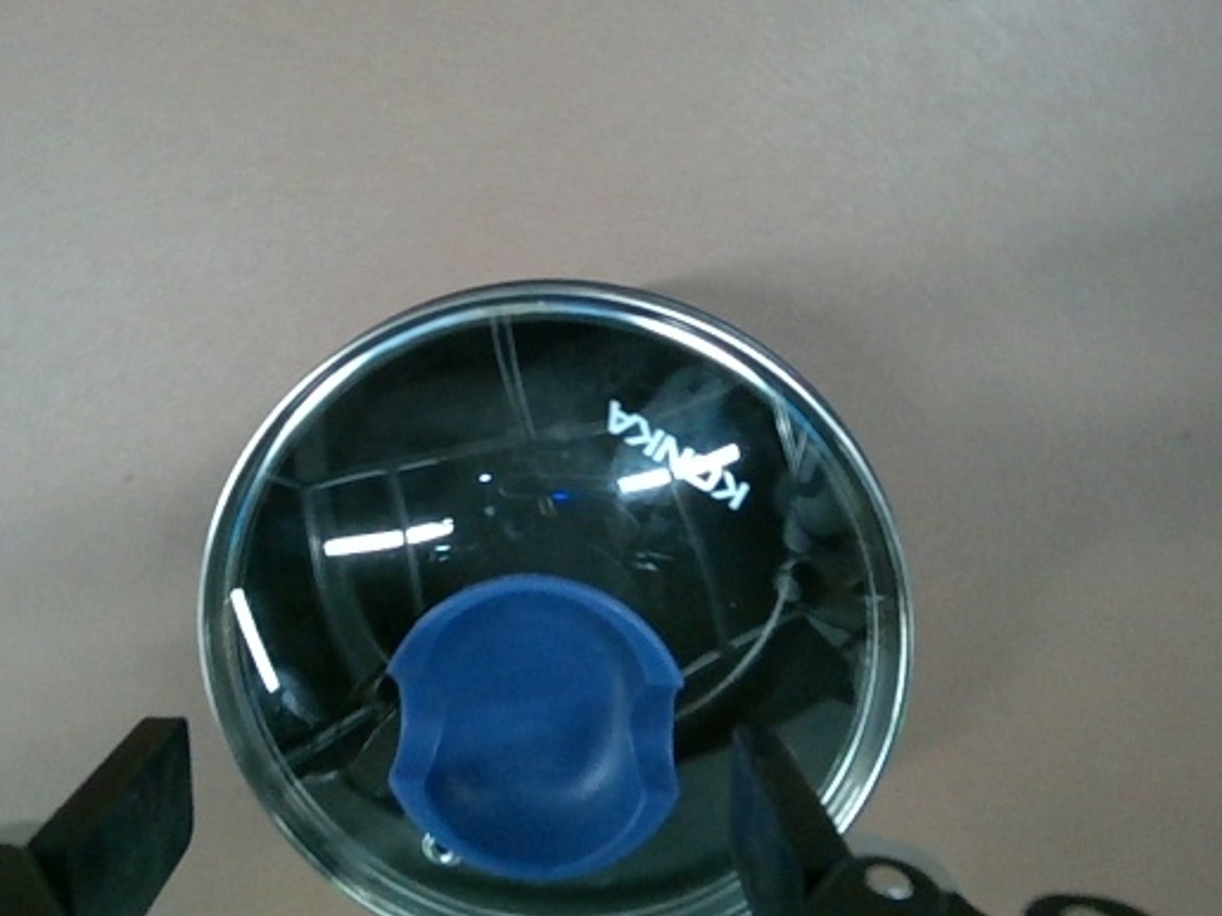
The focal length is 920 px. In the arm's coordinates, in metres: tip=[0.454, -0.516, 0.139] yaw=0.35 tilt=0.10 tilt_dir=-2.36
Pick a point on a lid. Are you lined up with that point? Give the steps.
Lid: at (568, 480)
Where the gripper would land: (473, 740)
Offset right in the image ≈ 0.016 m
Offset up in the image ≈ 0.040 m
Image right, in the arm's axes = (cos(yaw), sin(yaw)) = (cos(0.35), sin(0.35)) = (0.939, 0.343)
Image up, in the arm's axes = (-sin(yaw), cos(yaw)) = (-0.343, 0.939)
Move = offset right * image right + offset up * image up = 0.016 * (0.939, 0.343) + 0.040 * (-0.343, 0.939) = (0.001, 0.043) m
New position = tip + move = (0.454, -0.516) + (0.001, 0.043) = (0.455, -0.473) m
Length of the move = sqrt(0.001^2 + 0.043^2) = 0.043 m
Lined up (within 0.02 m)? 0.043 >= 0.02, so no
